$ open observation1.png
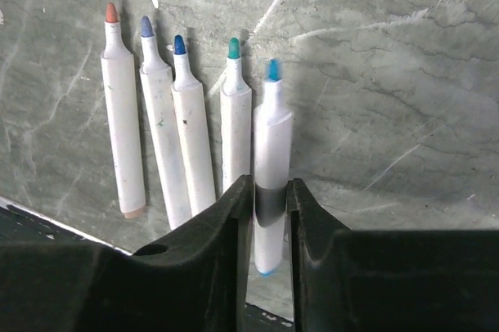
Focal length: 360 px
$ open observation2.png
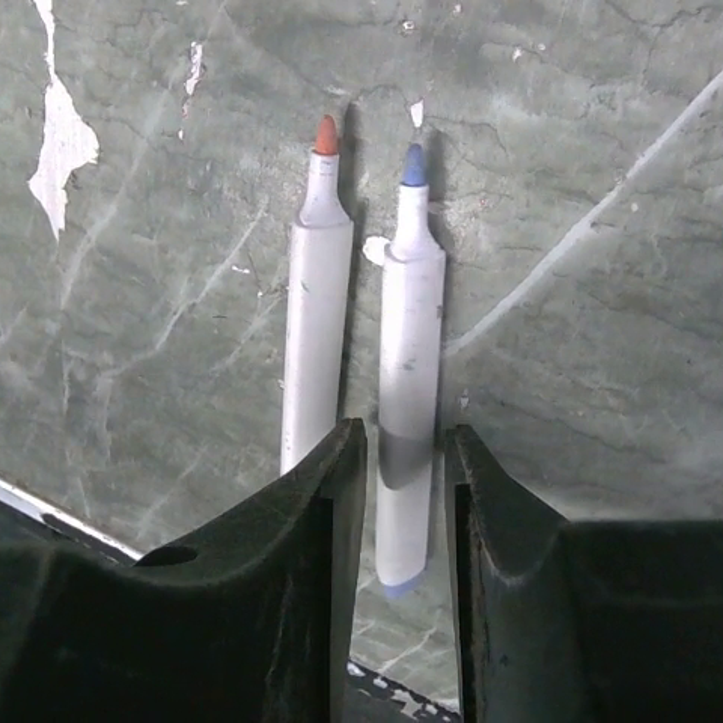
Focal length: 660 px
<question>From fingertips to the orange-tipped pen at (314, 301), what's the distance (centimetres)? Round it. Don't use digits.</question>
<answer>four centimetres</answer>
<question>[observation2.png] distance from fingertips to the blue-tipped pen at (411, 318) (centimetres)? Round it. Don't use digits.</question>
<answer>three centimetres</answer>
